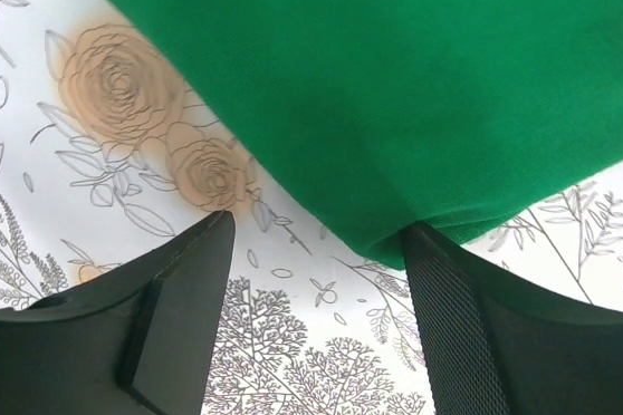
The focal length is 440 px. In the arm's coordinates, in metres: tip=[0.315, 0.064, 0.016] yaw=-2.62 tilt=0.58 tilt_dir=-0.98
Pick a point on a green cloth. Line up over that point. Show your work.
Green cloth: at (439, 61)
Where the gripper would land: (313, 219)
Gap right in the image ≈ 0.038 m
Gap up in the image ≈ 0.054 m
Image right, in the arm's axes = (cos(yaw), sin(yaw)) = (cos(-2.62), sin(-2.62)) = (-0.867, -0.498)
Image up, in the arm's axes = (-sin(yaw), cos(yaw)) = (0.498, -0.867)
Move = gap right * image right + gap up * image up = 0.038 * (-0.867, -0.498) + 0.054 * (0.498, -0.867) = (-0.006, -0.066) m
Goal = tip + move = (0.315, 0.064) + (-0.006, -0.066) = (0.309, -0.002) m
Length of the move = sqrt((-0.006)^2 + (-0.066)^2) = 0.066 m
Lined up to begin with (within 0.02 m)? 0.066 >= 0.02, so no
